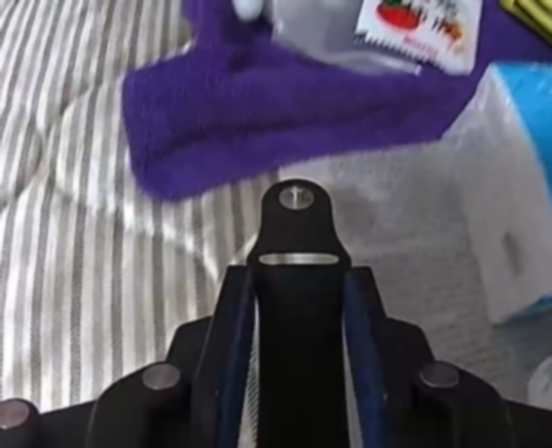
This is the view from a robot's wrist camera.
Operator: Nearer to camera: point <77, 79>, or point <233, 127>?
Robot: Point <233, 127>
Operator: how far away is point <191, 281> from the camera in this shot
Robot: Around 181mm
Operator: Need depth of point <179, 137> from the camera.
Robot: Around 182mm
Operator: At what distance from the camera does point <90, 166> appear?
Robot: Around 200mm
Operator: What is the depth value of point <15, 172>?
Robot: Around 196mm
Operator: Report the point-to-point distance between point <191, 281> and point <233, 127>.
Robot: Around 59mm
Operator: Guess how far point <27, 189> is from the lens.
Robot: Around 193mm
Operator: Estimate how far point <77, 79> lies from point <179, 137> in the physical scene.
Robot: Around 79mm
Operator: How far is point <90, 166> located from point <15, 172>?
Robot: Around 36mm
